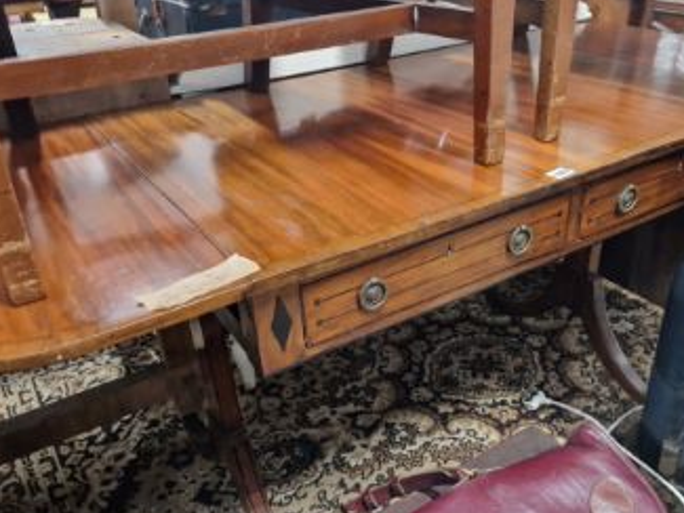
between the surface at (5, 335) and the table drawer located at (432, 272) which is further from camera The table drawer located at (432, 272)
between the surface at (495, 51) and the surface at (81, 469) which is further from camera The surface at (81, 469)
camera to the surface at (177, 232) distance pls 43.8 inches
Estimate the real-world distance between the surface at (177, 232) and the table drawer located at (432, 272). 13.0 inches
